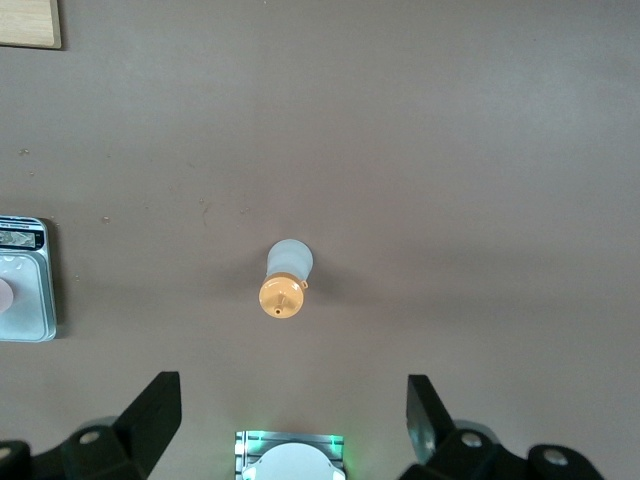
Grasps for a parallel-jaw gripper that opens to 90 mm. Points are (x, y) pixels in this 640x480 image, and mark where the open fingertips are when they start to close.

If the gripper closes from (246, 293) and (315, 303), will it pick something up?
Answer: Yes

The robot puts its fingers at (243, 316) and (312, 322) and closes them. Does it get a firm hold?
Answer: No

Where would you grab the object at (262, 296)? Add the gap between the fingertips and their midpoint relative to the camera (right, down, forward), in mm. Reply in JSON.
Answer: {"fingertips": [[253, 281], [312, 294]], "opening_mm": 74, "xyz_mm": [-48, 57, 476]}

